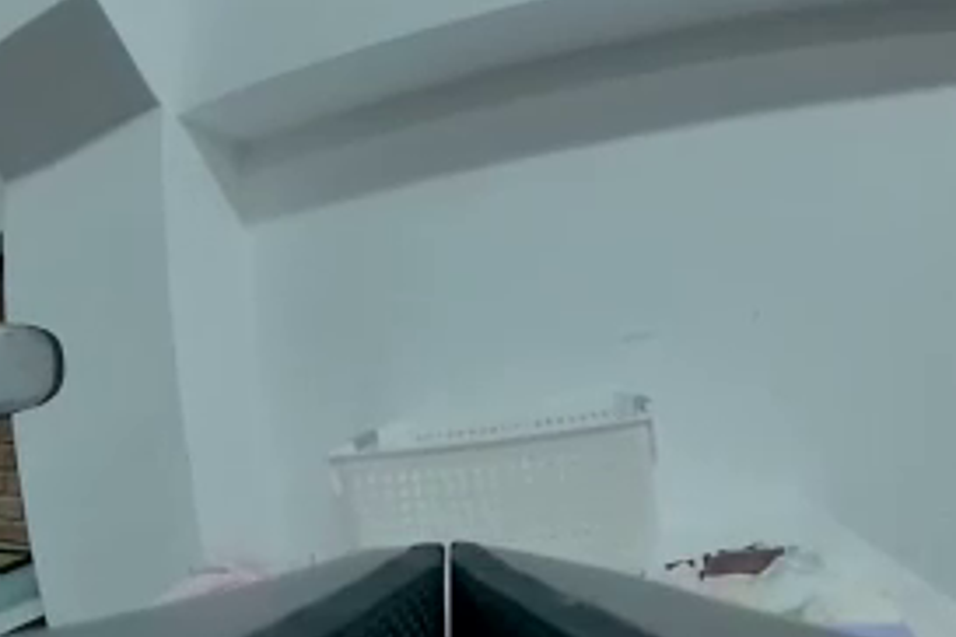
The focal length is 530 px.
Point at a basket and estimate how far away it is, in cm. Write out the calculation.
Location: (492, 460)
Edges: (334, 483), (653, 483)
Size in pixels = 653 − 334 = 319 px
Actual size ≈ 31.7 cm
Distance = focal length × actual size / size in pixels = 530 × 31.7 / 319 = 52.7 cm
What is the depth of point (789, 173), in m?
0.68
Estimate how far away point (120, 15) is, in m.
0.63
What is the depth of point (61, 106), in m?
0.69
